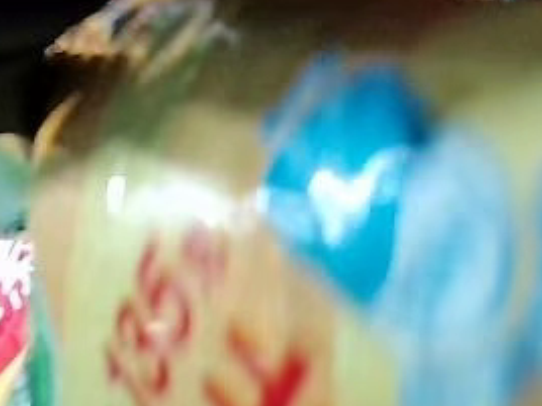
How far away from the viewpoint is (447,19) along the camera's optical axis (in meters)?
0.069

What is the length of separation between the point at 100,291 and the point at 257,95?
3.0 centimetres

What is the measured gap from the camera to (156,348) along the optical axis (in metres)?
0.076

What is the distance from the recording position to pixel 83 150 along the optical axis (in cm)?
8.3

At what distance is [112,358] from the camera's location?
0.079 m

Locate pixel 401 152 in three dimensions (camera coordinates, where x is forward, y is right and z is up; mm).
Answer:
(66, 14, 5)

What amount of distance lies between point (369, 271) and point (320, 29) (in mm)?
30

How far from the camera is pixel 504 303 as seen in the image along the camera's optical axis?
0.208 ft

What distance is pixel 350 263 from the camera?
67 millimetres

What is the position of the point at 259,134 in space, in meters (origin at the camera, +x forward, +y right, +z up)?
(0.073, -0.001, 0.008)

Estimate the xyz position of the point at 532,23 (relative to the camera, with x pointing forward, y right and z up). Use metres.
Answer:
(0.065, 0.028, 0.019)

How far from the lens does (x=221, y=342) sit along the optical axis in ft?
0.238

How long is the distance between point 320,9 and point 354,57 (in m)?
0.011

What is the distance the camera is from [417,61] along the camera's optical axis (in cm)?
6.9

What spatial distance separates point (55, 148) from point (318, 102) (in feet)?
0.112

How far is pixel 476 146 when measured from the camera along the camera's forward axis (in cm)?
6.4

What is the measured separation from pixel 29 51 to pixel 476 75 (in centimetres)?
4.6
